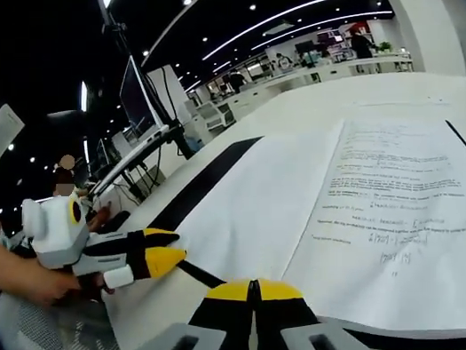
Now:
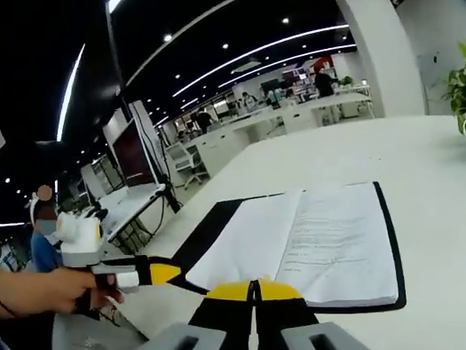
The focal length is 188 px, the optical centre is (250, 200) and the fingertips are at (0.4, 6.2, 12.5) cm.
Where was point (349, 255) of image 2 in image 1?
[436, 218]
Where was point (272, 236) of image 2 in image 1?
[296, 176]
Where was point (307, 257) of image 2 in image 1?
[361, 214]
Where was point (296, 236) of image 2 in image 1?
[337, 175]
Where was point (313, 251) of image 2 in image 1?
[372, 204]
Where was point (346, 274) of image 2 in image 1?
[444, 259]
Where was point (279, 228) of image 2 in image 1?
[310, 167]
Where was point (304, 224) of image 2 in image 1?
[351, 158]
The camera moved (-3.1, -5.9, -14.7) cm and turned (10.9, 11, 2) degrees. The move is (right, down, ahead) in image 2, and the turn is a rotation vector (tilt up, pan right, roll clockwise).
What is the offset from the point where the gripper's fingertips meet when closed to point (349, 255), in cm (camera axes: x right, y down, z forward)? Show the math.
Match in image 1: (436, 218)
Lens distortion: too large to triangulate
Depth by eye ≈ 25.0 cm
Right of the camera ≈ 15.1 cm
Down from the camera ≈ 8.5 cm
From the fingertips = (right, down, depth) − fingertips = (15.1, 8.5, 25.0) − (0.4, 6.2, 12.5) = (14.7, 2.3, 12.5) cm
If I closed now, would that point be between the fingertips? no
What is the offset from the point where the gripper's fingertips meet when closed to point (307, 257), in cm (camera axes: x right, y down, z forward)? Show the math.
Match in image 1: (361, 214)
Lens distortion: too large to triangulate
Depth by eye ≈ 28.4 cm
Right of the camera ≈ 9.3 cm
Down from the camera ≈ 9.2 cm
From the fingertips = (right, down, depth) − fingertips = (9.3, 9.2, 28.4) − (0.4, 6.2, 12.5) = (8.9, 3.0, 15.9) cm
If I closed now, would that point be between the fingertips? no
